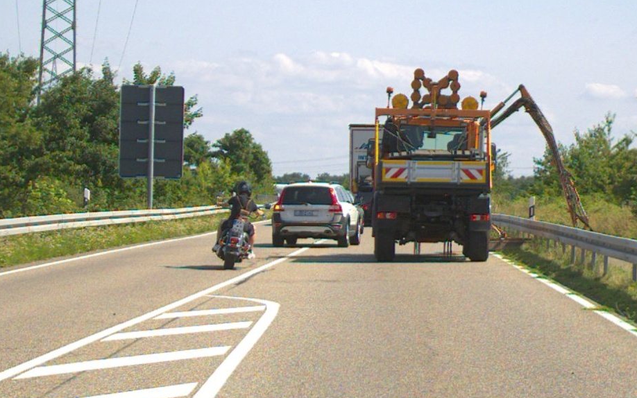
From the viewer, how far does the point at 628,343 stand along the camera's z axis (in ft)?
72.2

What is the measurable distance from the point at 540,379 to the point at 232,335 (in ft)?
17.1

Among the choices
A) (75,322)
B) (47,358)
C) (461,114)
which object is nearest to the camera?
(47,358)

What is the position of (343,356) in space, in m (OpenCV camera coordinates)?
(0.21, 1.33, 20.08)

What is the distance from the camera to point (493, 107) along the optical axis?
4775cm

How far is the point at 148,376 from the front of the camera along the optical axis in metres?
18.2

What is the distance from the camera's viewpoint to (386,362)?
19.7m

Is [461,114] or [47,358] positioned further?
[461,114]

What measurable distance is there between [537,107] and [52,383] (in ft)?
114

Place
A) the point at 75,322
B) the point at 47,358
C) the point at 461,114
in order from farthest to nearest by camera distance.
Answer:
the point at 461,114 > the point at 75,322 > the point at 47,358

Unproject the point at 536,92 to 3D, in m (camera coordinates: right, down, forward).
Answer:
(4.73, -2.30, 51.63)

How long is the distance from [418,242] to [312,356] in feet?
84.5

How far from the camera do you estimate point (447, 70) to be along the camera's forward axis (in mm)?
48349

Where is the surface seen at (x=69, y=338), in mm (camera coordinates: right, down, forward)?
(-2326, 1292, 22258)

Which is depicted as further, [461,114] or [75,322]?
[461,114]

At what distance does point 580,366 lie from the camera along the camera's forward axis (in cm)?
1931

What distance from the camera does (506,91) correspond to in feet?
158

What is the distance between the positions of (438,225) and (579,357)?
84.2 feet

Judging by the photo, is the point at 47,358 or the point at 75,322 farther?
the point at 75,322

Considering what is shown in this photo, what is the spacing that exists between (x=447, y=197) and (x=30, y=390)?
1162 inches

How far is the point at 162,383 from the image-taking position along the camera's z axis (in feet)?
57.3

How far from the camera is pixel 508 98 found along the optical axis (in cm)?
4533

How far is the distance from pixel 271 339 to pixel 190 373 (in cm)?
399
